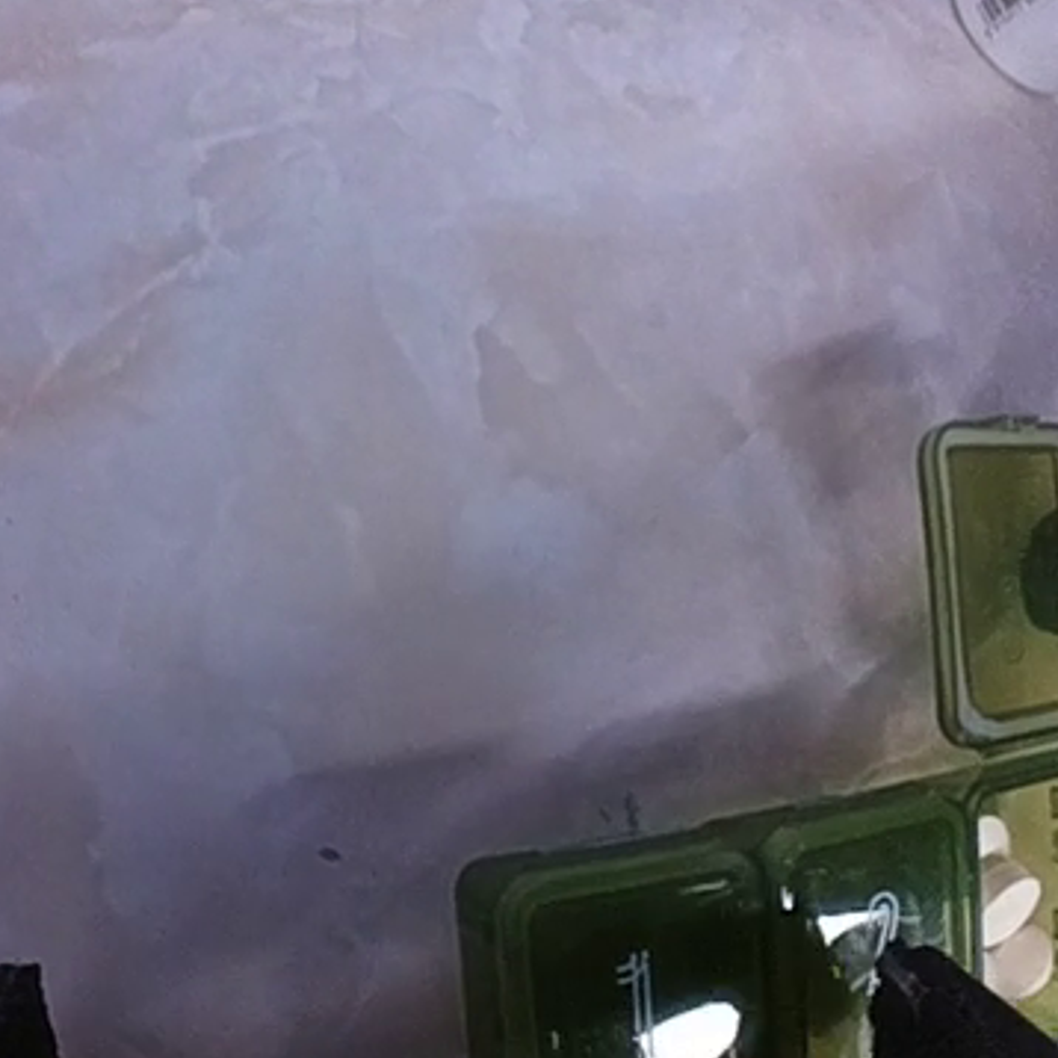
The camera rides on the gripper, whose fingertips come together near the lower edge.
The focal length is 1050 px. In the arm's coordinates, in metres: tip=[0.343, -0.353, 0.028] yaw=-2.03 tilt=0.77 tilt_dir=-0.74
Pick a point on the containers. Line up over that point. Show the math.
Containers: pixel (642, 1041)
Going straight down, the gripper lands at: (465, 1023)
Error right in the image: about 0.016 m
Error up in the image: about -0.002 m
Image right, in the arm's axes = (cos(yaw), sin(yaw)) = (cos(-2.03), sin(-2.03)) = (-0.443, -0.896)
Image up, in the arm's axes = (-sin(yaw), cos(yaw)) = (0.896, -0.443)
Move = error right * image right + error up * image up = 0.016 * (-0.443, -0.896) + (-0.002) * (0.896, -0.443) = (-0.009, -0.013) m
Goal = tip + move = (0.343, -0.353) + (-0.009, -0.013) = (0.334, -0.366) m
Distance to move = sqrt((-0.009)^2 + (-0.013)^2) = 0.016 m
Lined up to begin with (within 0.02 m)? 0.016 < 0.02, so yes
